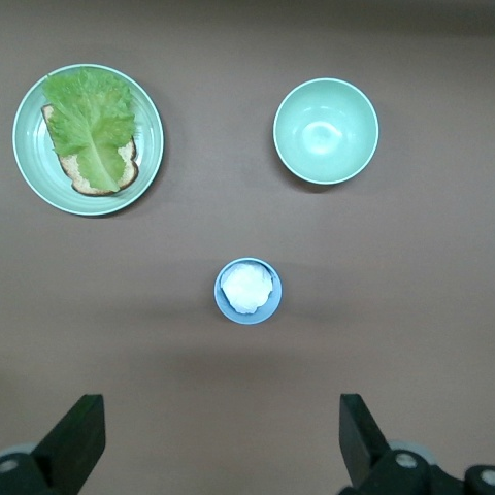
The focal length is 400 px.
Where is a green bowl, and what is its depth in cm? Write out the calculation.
Location: (326, 123)
Opposite edges: (325, 78), (325, 184)
Span in pixels = 184 - 78 = 106 px
Real span: about 13.5 cm
Distance from the camera = focal length * real span / span in pixels = 400 * 13.5 / 106 = 50.9 cm
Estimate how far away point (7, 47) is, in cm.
54.2
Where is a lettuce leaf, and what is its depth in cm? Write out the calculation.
Location: (93, 119)
Opposite edges: (84, 68), (100, 187)
Span in pixels = sqrt((100 - 84)^2 + (187 - 68)^2) = 120 px
Real span: about 16.3 cm
Distance from the camera = focal length * real span / span in pixels = 400 * 16.3 / 120 = 54.3 cm
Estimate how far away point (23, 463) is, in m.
0.105
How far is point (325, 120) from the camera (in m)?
0.546
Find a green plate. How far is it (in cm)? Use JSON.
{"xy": [44, 175], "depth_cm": 54.1}
